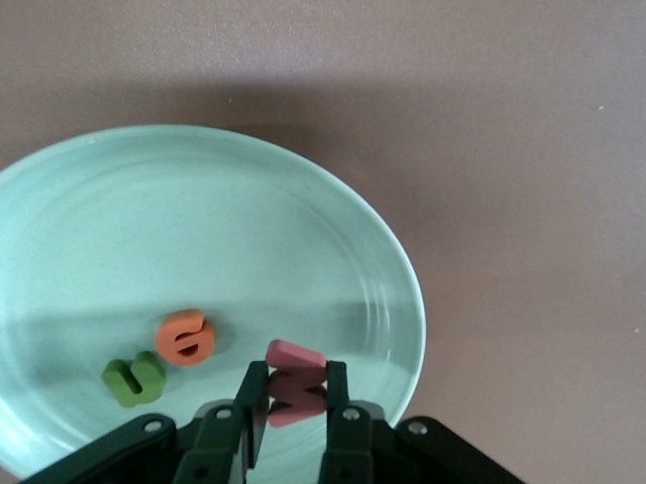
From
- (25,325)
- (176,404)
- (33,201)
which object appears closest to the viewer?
(33,201)

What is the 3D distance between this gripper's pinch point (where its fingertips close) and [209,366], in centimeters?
5.4

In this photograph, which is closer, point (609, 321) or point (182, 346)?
point (182, 346)

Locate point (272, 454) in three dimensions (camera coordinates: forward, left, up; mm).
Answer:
(209, 29, -114)

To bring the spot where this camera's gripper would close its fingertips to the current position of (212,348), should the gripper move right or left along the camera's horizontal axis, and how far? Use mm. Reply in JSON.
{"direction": "left", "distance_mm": 41}

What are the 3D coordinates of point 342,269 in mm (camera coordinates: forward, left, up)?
(177, -8, -12)

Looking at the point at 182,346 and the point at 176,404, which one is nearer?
the point at 182,346

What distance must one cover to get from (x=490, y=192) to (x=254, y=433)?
5.51 inches

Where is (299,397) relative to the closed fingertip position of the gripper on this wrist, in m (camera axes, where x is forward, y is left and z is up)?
(-0.012, -0.001, 0.000)

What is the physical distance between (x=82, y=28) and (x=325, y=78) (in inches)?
3.47

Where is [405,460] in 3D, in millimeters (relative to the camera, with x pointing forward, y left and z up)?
(104, -21, -58)

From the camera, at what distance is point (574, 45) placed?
15.7 cm

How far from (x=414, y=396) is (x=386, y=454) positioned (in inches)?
4.76

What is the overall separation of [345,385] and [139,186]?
109 millimetres

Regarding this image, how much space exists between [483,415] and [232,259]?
0.177 meters

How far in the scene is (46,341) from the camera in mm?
173

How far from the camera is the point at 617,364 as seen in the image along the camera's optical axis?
229 mm

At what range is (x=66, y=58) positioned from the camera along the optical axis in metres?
0.140

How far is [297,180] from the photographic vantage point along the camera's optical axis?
152 mm

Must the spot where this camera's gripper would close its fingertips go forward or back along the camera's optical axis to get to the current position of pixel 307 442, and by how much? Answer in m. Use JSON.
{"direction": "forward", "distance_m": 0.043}

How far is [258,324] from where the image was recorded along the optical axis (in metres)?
0.185

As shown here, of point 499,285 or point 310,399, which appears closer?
point 310,399

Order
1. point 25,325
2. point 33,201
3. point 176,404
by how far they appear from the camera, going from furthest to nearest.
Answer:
point 176,404
point 25,325
point 33,201

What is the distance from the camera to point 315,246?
17.2 cm

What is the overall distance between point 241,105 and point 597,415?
10.87 inches

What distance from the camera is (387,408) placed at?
0.192 m

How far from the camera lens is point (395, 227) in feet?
0.588
